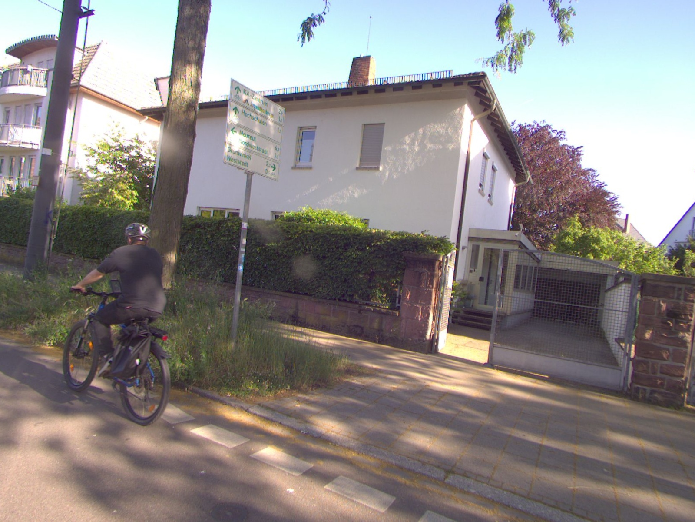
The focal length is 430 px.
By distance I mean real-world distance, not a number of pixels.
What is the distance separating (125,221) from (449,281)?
9.36 meters

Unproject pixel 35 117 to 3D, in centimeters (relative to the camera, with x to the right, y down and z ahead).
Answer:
(-1710, -756, 2403)

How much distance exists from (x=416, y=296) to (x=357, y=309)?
1269 mm

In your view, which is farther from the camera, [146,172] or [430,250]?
[146,172]

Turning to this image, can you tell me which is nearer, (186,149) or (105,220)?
(186,149)

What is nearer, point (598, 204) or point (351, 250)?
point (351, 250)

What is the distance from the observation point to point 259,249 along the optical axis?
9763mm

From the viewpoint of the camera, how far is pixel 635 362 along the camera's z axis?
625cm

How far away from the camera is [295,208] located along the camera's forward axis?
51.7ft

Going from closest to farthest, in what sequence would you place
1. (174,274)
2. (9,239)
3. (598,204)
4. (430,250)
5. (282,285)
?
(174,274) → (430,250) → (282,285) → (9,239) → (598,204)

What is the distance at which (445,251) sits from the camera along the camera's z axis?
830 centimetres

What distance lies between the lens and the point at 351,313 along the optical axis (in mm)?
8603

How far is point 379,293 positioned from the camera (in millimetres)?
8360

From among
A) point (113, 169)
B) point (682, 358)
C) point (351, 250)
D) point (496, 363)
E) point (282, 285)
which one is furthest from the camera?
point (113, 169)

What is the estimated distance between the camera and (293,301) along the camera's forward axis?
934 cm

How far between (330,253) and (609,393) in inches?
214

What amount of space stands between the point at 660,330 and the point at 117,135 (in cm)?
2375

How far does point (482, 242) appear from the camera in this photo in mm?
14454

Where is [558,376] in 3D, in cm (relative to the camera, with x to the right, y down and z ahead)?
(344, 181, 689)

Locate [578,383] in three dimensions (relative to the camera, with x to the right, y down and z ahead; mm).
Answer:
(3814, 1954, 6968)

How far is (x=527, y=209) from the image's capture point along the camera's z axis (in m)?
43.5

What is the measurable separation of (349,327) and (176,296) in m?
5.10

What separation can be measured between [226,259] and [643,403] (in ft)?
28.3
